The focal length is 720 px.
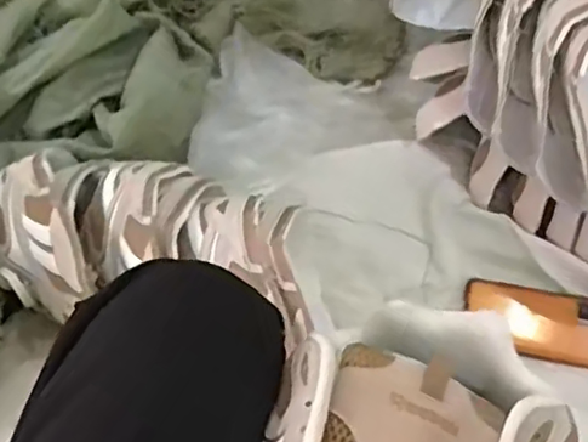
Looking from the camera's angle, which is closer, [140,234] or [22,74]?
[140,234]

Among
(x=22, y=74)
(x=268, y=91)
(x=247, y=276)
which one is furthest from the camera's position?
(x=268, y=91)

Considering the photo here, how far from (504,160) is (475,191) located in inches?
2.16

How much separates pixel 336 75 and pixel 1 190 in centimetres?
43.2

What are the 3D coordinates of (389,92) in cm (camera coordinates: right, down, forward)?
(12.5, -16.6, 92.8)

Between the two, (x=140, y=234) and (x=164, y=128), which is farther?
(x=164, y=128)

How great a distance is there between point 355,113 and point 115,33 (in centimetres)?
30.5

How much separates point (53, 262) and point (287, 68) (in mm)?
396

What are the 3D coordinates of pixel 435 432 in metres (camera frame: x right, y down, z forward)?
(0.065, 0.097, 0.326)

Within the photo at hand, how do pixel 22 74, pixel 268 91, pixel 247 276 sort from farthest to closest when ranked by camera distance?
pixel 268 91 > pixel 22 74 > pixel 247 276

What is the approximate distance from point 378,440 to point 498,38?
1.681 ft

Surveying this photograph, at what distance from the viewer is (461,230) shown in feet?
2.595

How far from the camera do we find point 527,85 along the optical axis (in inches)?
28.83

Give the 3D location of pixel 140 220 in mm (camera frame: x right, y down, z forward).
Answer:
(-132, -1, 623)

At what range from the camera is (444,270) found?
0.773 meters

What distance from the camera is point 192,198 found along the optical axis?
65.1cm

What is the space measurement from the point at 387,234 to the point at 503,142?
0.162 m

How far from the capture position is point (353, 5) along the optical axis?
920mm

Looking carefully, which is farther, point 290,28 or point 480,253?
point 290,28

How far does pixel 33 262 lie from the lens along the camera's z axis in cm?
65.0

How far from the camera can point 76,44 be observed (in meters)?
0.760

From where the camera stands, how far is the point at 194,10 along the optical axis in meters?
0.893

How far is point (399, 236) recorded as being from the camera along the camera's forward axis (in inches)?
31.56
